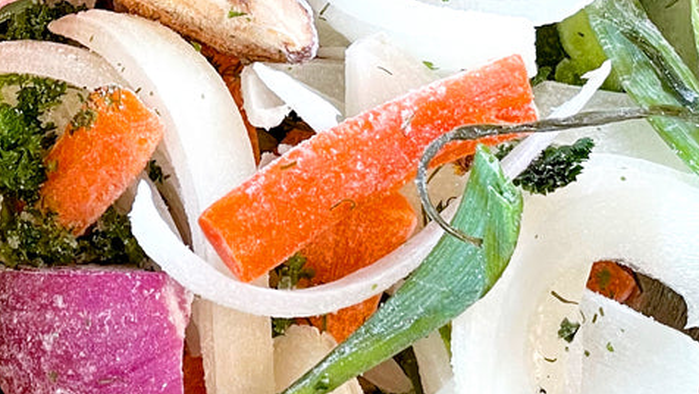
the carrot stick at <357, 162> aperture needed ... 1.3 cm
depth reading for the white onion slice at <198, 181> ... 37.8 cm
the carrot stick at <357, 162> estimated length ... 5.9 cm
dist the white onion slice at <198, 181> to the carrot stick at <357, 162> ... 2.8 cm
the carrot stick at <357, 162> z distance from camera ... 37.1 cm
